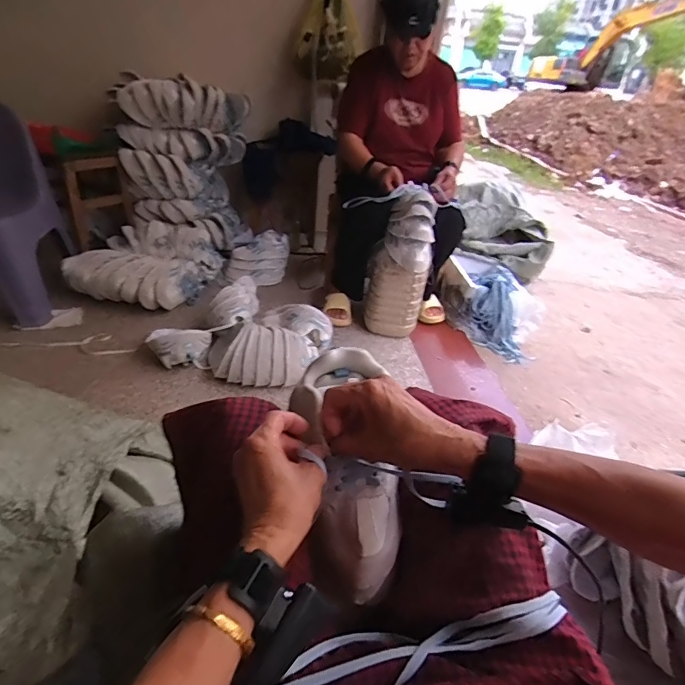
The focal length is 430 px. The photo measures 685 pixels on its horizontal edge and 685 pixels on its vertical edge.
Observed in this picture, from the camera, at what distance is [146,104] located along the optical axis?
1.457m

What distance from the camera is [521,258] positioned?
176.7 cm

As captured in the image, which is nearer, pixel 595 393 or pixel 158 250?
pixel 595 393

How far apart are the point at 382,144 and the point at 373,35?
1.790 ft

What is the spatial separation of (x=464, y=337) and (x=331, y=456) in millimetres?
1159

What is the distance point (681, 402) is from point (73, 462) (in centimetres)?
176.2

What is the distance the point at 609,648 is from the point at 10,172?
1.802 m

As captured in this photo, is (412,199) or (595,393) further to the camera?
(595,393)

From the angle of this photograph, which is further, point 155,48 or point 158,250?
point 155,48

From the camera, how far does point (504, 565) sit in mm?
401

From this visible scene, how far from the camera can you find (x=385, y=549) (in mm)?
415

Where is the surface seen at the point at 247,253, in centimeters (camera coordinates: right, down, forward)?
(-36.2, -34.2, 165.0)

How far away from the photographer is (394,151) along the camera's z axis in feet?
4.719

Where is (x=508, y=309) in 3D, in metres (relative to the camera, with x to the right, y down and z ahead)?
(0.563, -0.113, 1.466)

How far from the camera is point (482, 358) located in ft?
4.666

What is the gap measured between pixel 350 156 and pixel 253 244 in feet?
1.597

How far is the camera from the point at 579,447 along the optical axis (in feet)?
3.617

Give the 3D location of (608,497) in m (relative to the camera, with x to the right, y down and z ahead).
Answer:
(0.200, 0.117, 0.324)

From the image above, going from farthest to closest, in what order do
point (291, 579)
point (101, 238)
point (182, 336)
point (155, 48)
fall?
1. point (155, 48)
2. point (101, 238)
3. point (182, 336)
4. point (291, 579)

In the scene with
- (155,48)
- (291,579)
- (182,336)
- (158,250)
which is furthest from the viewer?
(155,48)

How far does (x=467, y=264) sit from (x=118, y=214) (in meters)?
1.448

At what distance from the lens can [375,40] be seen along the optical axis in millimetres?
1633

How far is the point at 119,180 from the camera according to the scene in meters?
1.614
